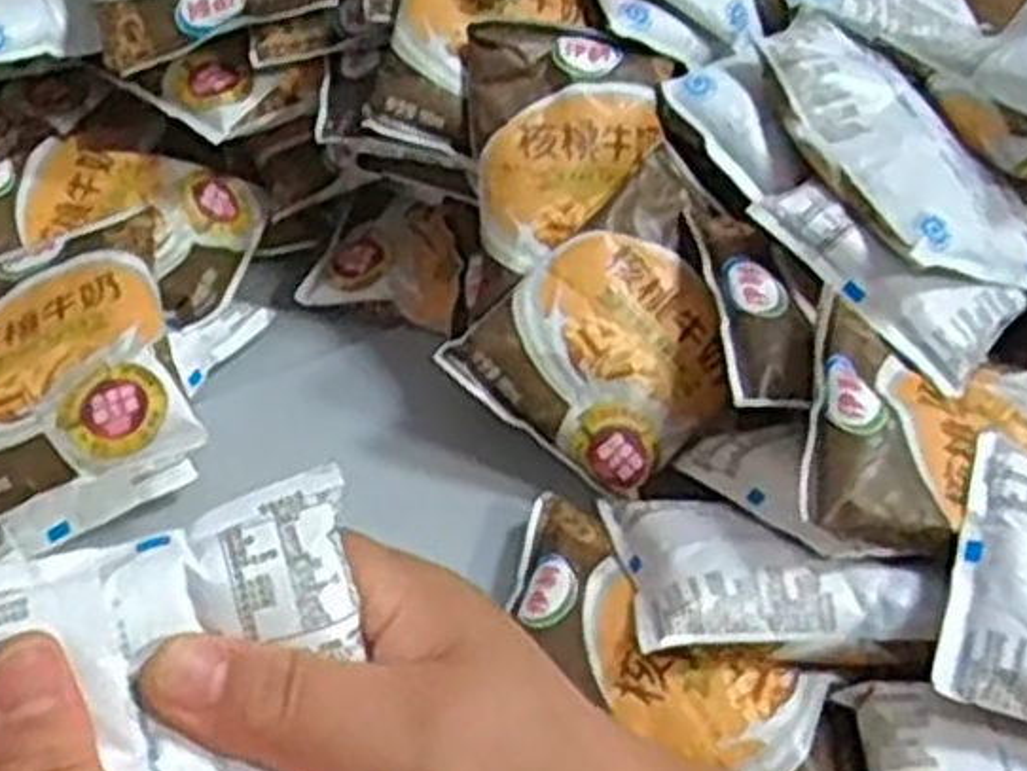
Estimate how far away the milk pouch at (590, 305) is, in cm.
50.8
